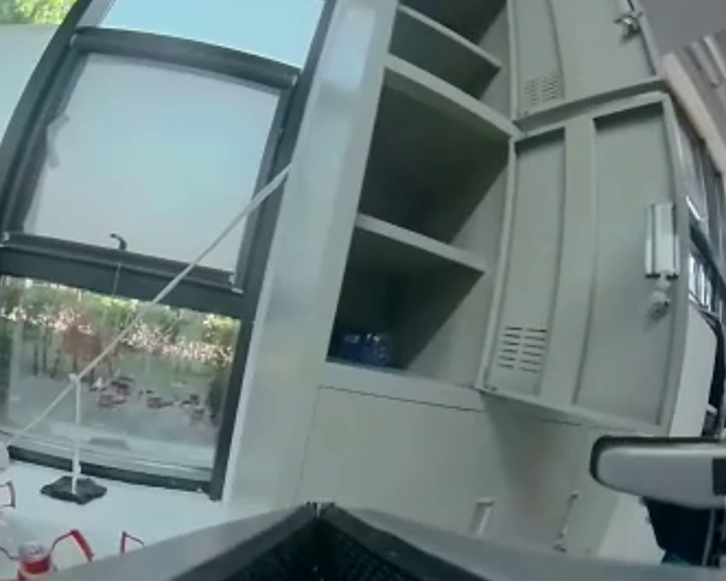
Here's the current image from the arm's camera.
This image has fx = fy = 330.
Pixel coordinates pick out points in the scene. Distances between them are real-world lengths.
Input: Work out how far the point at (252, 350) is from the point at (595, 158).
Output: Roughly 93.4 centimeters.
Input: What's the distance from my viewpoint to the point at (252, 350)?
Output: The depth is 96.5 centimeters.
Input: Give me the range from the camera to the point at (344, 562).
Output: 7.8 centimeters from the camera.
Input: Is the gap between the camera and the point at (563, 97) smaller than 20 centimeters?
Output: No.
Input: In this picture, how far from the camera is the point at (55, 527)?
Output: 46.7 centimeters.
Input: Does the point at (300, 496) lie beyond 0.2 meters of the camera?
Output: Yes.
